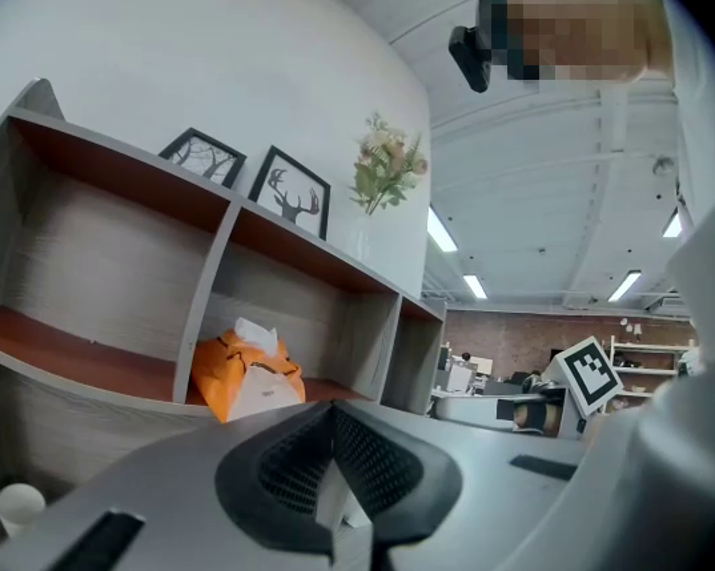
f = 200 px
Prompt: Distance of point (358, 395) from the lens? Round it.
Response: Approximately 0.35 meters.

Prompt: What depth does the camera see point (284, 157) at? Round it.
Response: Approximately 0.35 meters.

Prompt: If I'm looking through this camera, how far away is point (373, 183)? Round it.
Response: Approximately 0.37 meters.

